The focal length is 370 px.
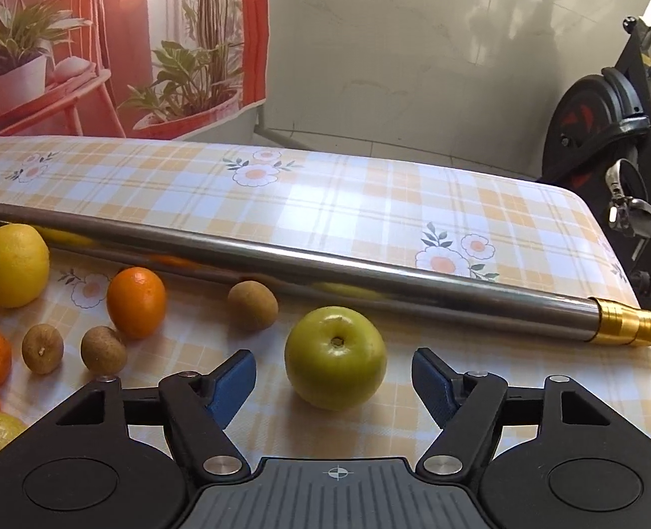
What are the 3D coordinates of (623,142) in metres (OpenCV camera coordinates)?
(0.693, -0.289, 0.631)

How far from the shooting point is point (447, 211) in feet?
0.96

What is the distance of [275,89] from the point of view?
120.4cm

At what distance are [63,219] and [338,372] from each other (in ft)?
0.73

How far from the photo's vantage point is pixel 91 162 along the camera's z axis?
32.6 cm

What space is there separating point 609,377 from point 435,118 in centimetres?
120.1

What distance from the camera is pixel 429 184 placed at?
0.32 meters

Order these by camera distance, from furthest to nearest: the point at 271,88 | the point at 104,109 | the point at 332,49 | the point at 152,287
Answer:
the point at 271,88, the point at 332,49, the point at 104,109, the point at 152,287

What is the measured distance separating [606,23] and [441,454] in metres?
1.45

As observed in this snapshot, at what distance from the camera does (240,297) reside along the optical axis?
0.19 meters

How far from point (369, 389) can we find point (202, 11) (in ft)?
3.19

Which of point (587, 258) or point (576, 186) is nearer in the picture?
point (587, 258)

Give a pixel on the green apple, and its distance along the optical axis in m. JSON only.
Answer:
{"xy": [335, 356], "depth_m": 0.154}

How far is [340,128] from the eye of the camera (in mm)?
1302

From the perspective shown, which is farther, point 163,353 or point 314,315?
point 163,353

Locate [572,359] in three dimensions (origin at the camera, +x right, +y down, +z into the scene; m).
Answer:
(0.158, 0.061, 0.196)

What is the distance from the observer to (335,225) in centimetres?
27.1

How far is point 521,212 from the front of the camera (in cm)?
30.2
